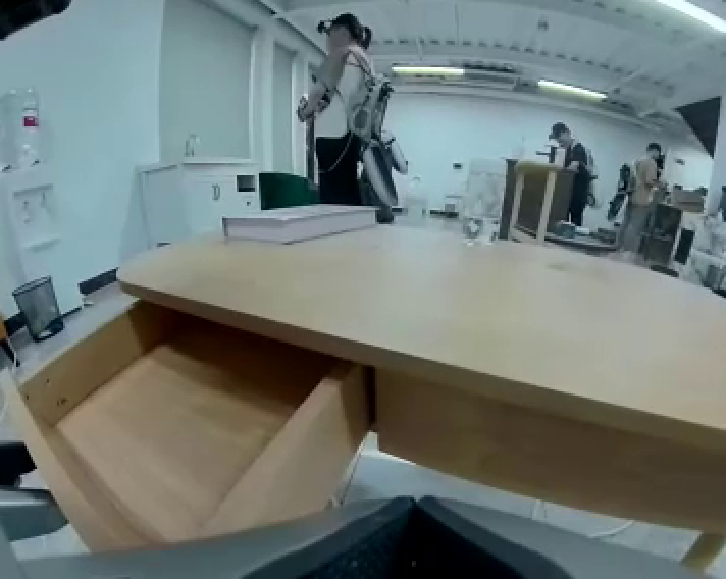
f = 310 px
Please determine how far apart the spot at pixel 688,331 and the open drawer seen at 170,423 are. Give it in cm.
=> 51.0 cm.
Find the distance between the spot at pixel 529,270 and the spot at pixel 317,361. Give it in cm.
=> 28.7 cm.
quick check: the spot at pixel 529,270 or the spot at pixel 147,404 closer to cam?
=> The spot at pixel 147,404.
